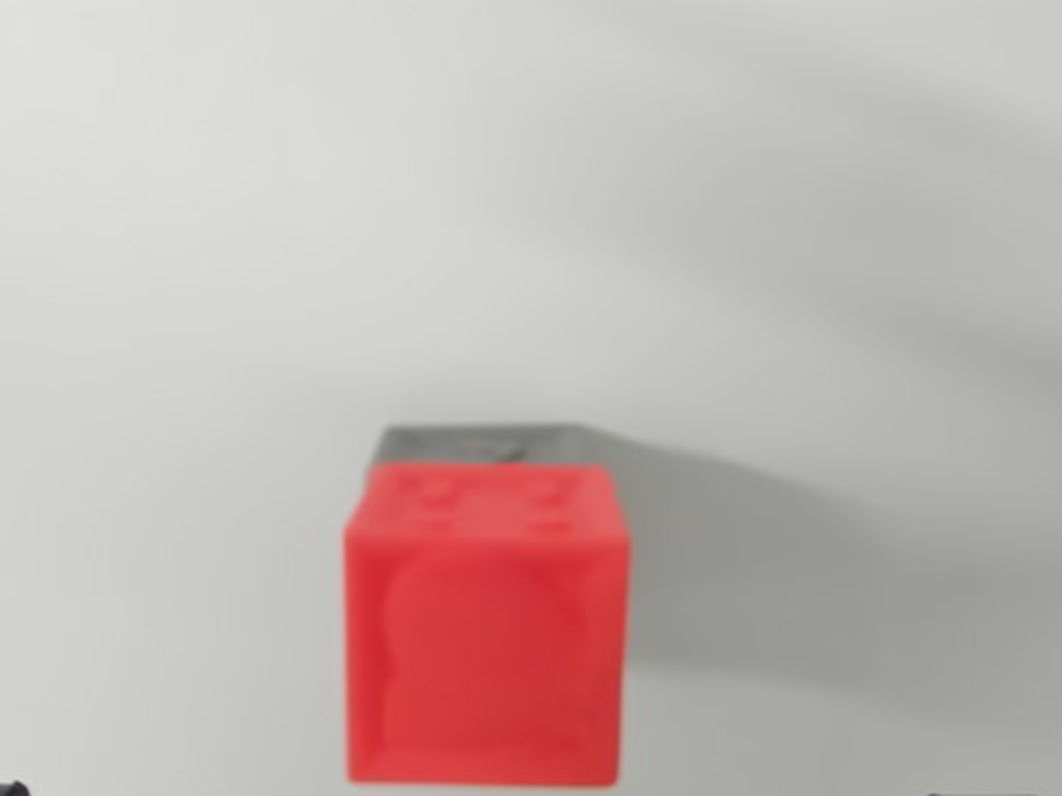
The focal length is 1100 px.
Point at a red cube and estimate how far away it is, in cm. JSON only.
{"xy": [484, 567], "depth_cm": 20.6}
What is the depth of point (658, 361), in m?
0.301
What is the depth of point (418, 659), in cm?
21.0
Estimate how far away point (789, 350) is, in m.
0.300
